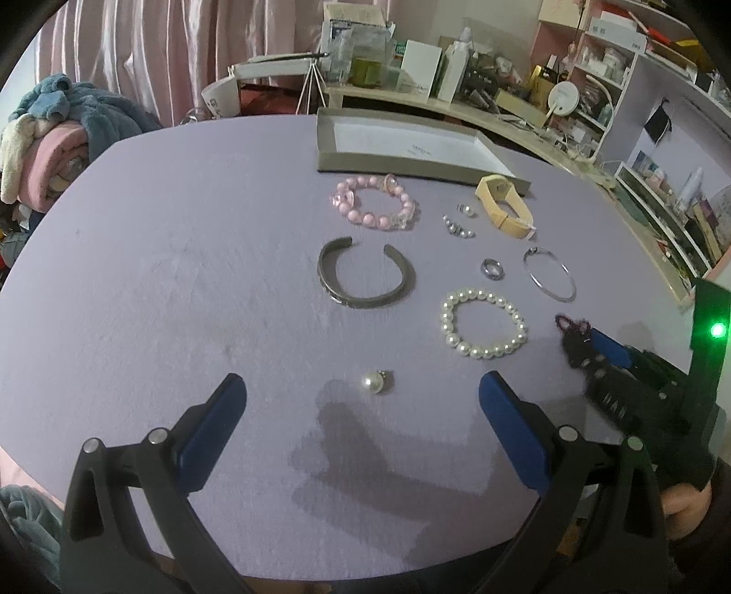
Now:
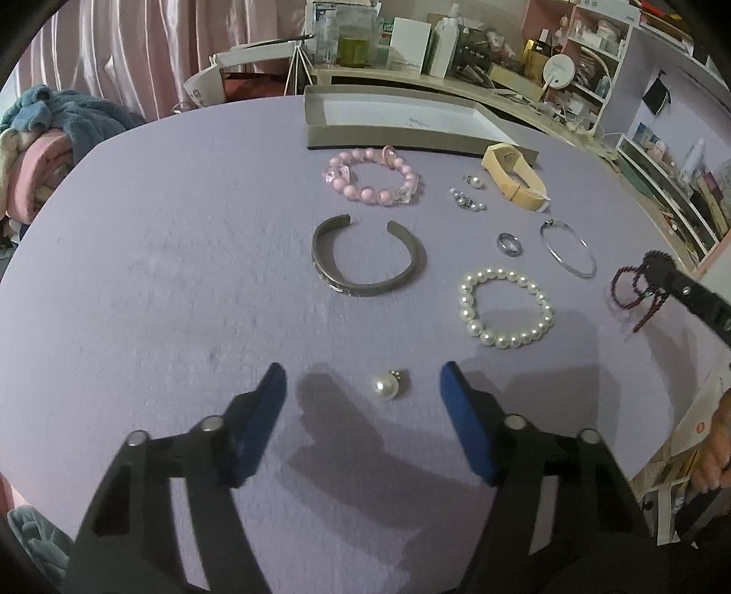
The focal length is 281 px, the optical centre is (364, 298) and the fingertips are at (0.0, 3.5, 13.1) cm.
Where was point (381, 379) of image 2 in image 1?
[369, 376]
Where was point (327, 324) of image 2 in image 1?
[327, 330]
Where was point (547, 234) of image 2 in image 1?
[530, 261]
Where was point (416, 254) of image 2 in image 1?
[407, 275]
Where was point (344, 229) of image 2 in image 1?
[346, 249]
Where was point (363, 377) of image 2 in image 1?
[355, 375]
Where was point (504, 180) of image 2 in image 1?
[494, 209]
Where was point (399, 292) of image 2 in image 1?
[390, 306]
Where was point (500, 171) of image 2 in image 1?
[491, 201]
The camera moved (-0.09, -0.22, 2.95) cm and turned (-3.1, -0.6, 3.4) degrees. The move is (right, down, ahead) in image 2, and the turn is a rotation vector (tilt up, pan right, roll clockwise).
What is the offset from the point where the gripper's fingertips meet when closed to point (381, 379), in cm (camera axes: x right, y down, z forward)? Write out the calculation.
Match in image 1: (369, 376)
Lens distortion: small
Without the rotation = (369, 376) rotated by (3.1, 0.6, -3.4) degrees = (376, 359)
Disparity in y = 359 - 379 = -20 px
Pixels from centre = 359 - 298 = 61 px
Depth = (focal length * move down - pixels from centre * move ahead) / disparity = (281 * (-0.22) - 61 * 2.95) / (-20) = (-61.82 - 179.95) / (-20) = -241.77 / (-20) = 12.1 cm
Right of the camera = (x - centre x) * depth / focal length = (381 - 364) * 12.1 / 281 = 0.7 cm
Down from the camera = (y - centre y) * depth / focal length = (379 - 298) * 12.1 / 281 = 3.5 cm
Offset = (right, down, depth) - fingertips = (0.7, 3.5, 12.1) - (0.0, 3.5, 13.1) = (0.7, 0.0, -1.0) cm
If I closed now, would that point be between the fingertips? yes
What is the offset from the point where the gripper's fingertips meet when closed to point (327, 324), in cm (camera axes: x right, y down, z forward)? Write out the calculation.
Match in image 1: (327, 330)
Lens distortion: small
Without the rotation = (327, 330) rotated by (3.1, 0.6, -3.4) degrees = (332, 317)
Disparity in y = 317 - 324 = -7 px, too small to triangulate
Depth by eye ~ 15.0 cm
Right of the camera = (x - centre x) * depth / focal length = (327 - 364) * 15.0 / 281 = -2.0 cm
Down from the camera = (y - centre y) * depth / focal length = (324 - 298) * 15.0 / 281 = 1.4 cm
Offset = (right, down, depth) - fingertips = (-2.0, 1.4, 15.0) - (0.0, 3.5, 13.1) = (-2.0, -2.1, 1.9) cm
If I closed now, would that point be between the fingertips? no
